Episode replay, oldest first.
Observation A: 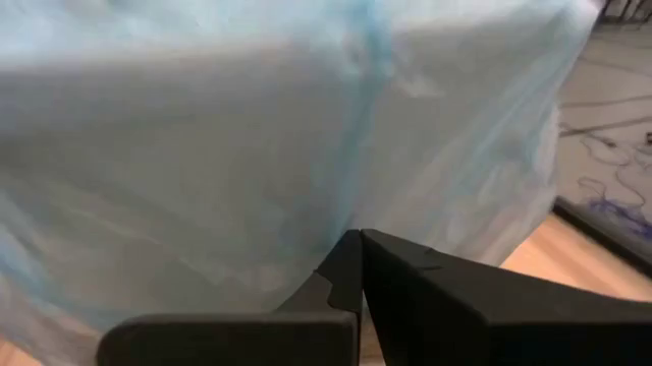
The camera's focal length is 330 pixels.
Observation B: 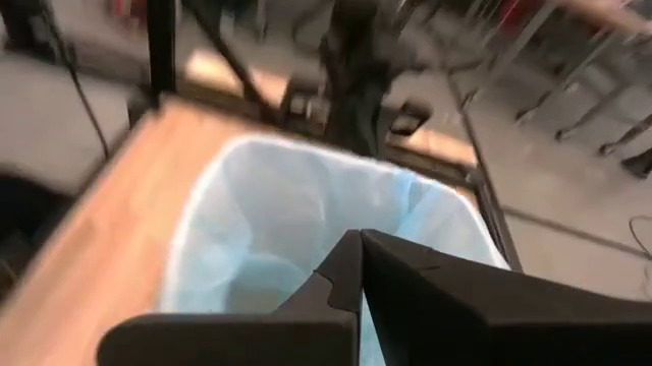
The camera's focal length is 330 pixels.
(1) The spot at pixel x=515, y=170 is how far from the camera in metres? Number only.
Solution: 2.52
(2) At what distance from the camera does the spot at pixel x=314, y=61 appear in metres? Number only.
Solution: 2.50
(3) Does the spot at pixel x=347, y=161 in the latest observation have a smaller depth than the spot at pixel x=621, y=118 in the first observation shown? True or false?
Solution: true
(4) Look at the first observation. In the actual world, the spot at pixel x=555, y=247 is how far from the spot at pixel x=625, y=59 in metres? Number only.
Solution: 5.50
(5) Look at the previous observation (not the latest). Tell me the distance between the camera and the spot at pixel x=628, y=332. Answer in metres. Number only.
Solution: 0.03
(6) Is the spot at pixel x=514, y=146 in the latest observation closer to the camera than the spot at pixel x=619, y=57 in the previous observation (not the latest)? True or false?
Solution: true
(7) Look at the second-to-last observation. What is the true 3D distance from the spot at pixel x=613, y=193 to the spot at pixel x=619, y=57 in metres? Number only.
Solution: 3.72
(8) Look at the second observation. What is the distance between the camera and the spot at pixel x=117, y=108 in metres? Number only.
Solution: 0.60
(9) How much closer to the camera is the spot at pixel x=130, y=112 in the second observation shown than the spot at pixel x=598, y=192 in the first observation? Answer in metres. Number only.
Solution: 1.28
